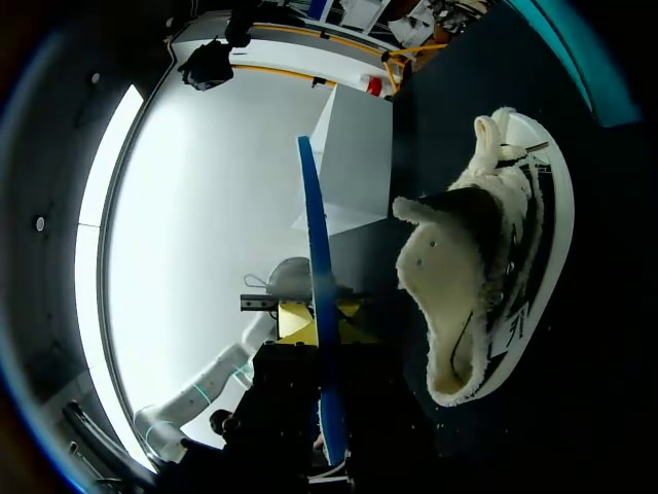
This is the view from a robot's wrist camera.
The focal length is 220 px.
Between the surface at (367, 284) and the surface at (196, 211), the one closer to the camera is the surface at (367, 284).
The range from the camera to the surface at (402, 72) is 1486mm.
Weighing the surface at (404, 334) against the surface at (426, 402) for camera distance, the nearer is the surface at (426, 402).
The straight-line distance between the surface at (311, 187) and the surface at (402, 72) is 2211mm.
